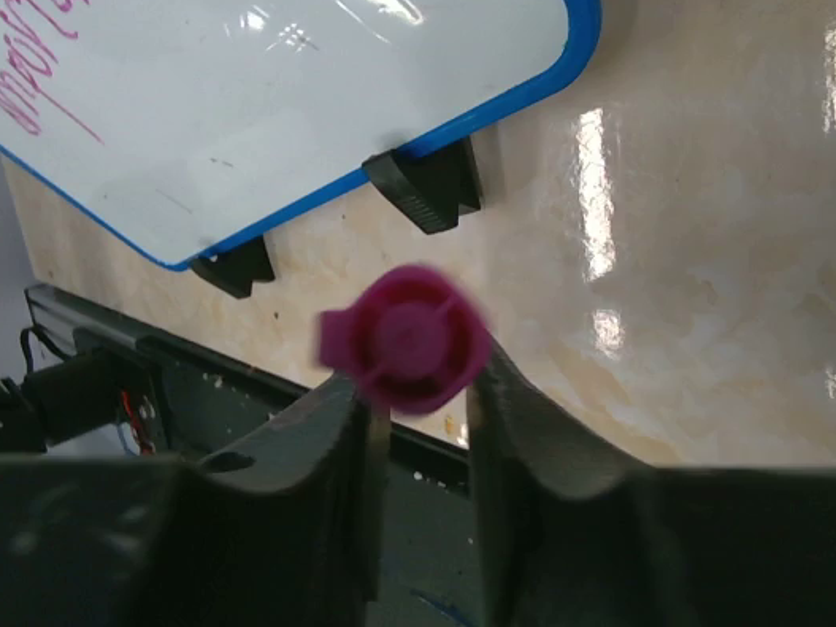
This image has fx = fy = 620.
Is the magenta-capped marker at a distance of less than 13 centimetres from the tips of the gripper fingers? (Y/N)
Y
I need the approach-axis distance from the fingertips to the whiteboard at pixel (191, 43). Report lengths in cm.
8.1 centimetres
Say whether the arm needs to shift left or right to align with the whiteboard.
Left
